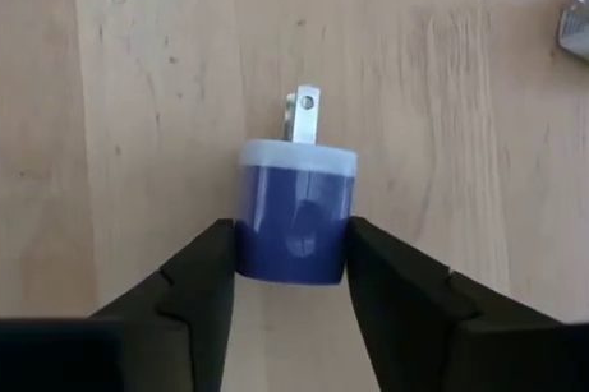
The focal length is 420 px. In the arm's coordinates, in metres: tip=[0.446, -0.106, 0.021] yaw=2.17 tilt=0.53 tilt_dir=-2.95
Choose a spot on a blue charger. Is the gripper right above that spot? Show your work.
Blue charger: at (298, 216)
Going straight down, the gripper lands at: (288, 234)
Offset right in the image ~ -0.002 m
Offset up in the image ~ 0.005 m
Image right, in the arm's axes = (cos(yaw), sin(yaw)) = (cos(2.17), sin(2.17)) = (-0.564, 0.826)
Image up, in the arm's axes = (-sin(yaw), cos(yaw)) = (-0.826, -0.564)
Move = offset right * image right + offset up * image up = -0.002 * (-0.564, 0.826) + 0.005 * (-0.826, -0.564) = (-0.003, -0.004) m
New position = tip + move = (0.446, -0.106) + (-0.003, -0.004) = (0.443, -0.110) m
Distance to move = sqrt((-0.003)**2 + (-0.004)**2) = 0.005 m
Lined up (within 0.02 m)? 0.005 < 0.02, so yes
